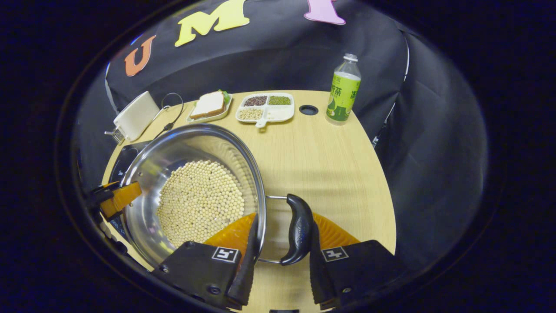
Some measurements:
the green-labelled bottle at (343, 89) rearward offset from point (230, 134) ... 3 inches
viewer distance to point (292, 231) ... 4 inches
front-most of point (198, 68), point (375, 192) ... point (375, 192)
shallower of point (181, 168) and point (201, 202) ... point (201, 202)
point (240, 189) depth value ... 7 inches
